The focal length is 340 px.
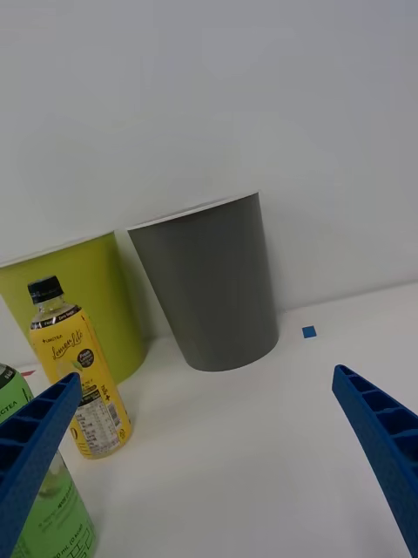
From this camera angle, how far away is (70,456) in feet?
1.302

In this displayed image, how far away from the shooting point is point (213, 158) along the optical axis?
57.3 centimetres

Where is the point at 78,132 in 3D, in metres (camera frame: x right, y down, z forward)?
(-0.220, -0.252, 0.579)

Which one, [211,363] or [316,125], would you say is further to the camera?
[316,125]

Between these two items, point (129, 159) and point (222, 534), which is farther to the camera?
point (129, 159)

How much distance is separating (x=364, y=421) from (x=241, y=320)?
35.8 cm

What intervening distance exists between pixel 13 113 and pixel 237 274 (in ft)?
1.569

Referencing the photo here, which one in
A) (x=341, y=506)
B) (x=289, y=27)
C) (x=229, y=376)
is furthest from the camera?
(x=289, y=27)

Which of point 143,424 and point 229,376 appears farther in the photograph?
point 229,376

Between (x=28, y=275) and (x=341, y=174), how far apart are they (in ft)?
1.649

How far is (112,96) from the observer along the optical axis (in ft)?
1.825

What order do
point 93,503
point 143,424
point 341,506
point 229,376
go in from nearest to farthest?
point 341,506
point 93,503
point 143,424
point 229,376

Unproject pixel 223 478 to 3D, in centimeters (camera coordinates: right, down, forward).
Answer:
(1.4, 18.0, 30.8)

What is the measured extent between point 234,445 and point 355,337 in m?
0.241

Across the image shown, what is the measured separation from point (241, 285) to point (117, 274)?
20.8 centimetres

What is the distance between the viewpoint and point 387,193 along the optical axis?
56.5 cm

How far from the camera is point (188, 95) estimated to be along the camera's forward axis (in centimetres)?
54.6

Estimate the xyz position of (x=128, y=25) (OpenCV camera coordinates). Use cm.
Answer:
(-12.3, -39.2, 52.2)

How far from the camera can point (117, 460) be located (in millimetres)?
369

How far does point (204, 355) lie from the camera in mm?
491

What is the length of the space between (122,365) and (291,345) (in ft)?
0.870

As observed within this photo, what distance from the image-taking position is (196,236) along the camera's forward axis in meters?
0.420

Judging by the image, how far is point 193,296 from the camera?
1.491ft
